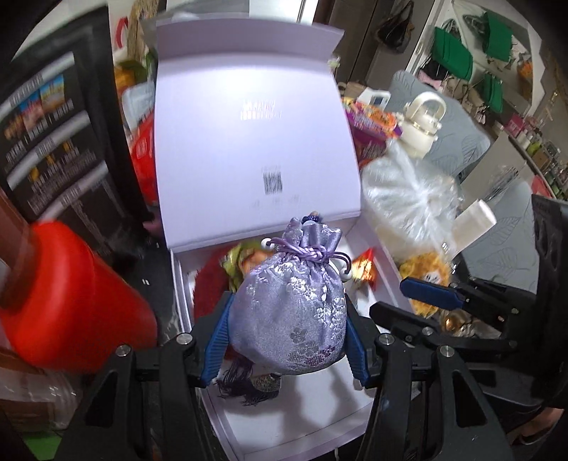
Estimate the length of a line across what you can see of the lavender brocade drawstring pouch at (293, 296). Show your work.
Physical size ≈ 5.0 cm
Edge pixels: (236, 293), (345, 300)
Size in pixels = √((345 − 236)² + (300 − 293)²) = 109 px
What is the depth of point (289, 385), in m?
0.188
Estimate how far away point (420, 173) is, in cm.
24.2
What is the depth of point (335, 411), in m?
0.178
